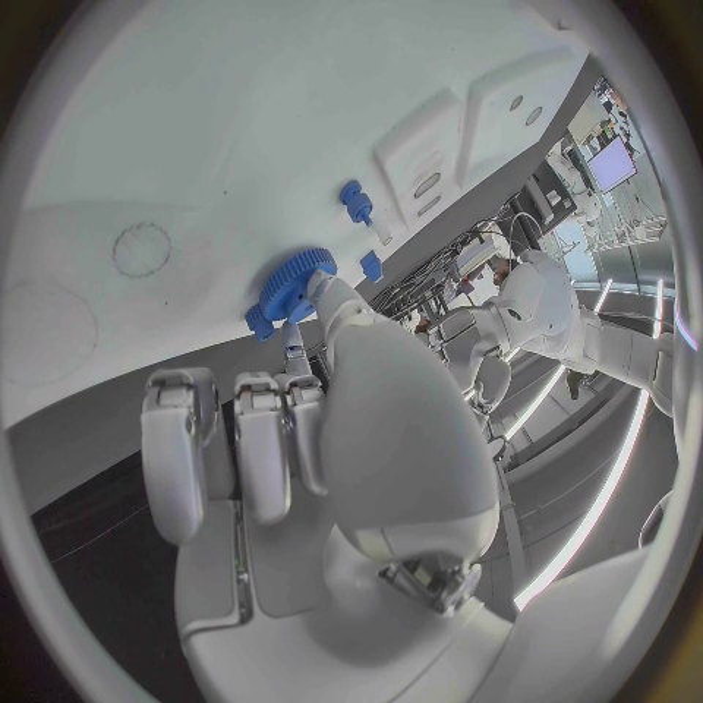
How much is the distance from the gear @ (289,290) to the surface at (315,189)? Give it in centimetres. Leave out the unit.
5.9
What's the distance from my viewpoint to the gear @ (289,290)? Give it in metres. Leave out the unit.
0.129
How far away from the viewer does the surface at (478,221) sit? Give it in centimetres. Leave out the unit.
42.2
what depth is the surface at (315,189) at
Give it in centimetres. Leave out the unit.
8.5
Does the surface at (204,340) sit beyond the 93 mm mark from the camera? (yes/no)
Yes.
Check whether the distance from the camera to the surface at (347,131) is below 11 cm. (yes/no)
Yes.
